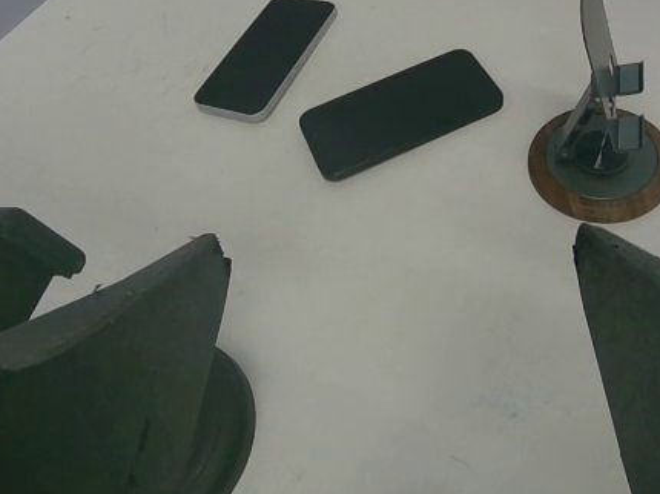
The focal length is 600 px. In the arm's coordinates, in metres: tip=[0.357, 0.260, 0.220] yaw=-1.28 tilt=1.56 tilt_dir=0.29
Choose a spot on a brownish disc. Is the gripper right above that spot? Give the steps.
Brownish disc: at (584, 207)
Spot straight below the gripper: (475, 456)
Offset right in the image ≈ 0.079 m
Offset up in the image ≈ 0.140 m
Image right, in the arm's axes = (cos(yaw), sin(yaw)) = (cos(-1.28), sin(-1.28)) = (0.287, -0.958)
Image up, in the arm's axes = (-sin(yaw), cos(yaw)) = (0.958, 0.287)
Move = offset right * image right + offset up * image up = 0.079 * (0.287, -0.958) + 0.140 * (0.958, 0.287) = (0.157, -0.036) m
New position = tip + move = (0.357, 0.260) + (0.157, -0.036) = (0.514, 0.224) m
Distance to move = sqrt(0.157^2 + (-0.036)^2) = 0.161 m
Lined up (within 0.02 m)? 0.161 >= 0.02, so no
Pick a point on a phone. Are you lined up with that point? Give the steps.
Phone: at (243, 89)
Spot straight below the gripper: (475, 456)
Offset right in the image ≈ -0.170 m
Offset up in the image ≈ 0.283 m
Image right, in the arm's axes = (cos(yaw), sin(yaw)) = (cos(-1.28), sin(-1.28)) = (0.287, -0.958)
Image up, in the arm's axes = (-sin(yaw), cos(yaw)) = (0.958, 0.287)
Move = offset right * image right + offset up * image up = -0.170 * (0.287, -0.958) + 0.283 * (0.958, 0.287) = (0.222, 0.244) m
New position = tip + move = (0.357, 0.260) + (0.222, 0.244) = (0.579, 0.504) m
Distance to move = sqrt(0.222^2 + 0.244^2) = 0.330 m
Lined up (within 0.02 m)? 0.330 >= 0.02, so no
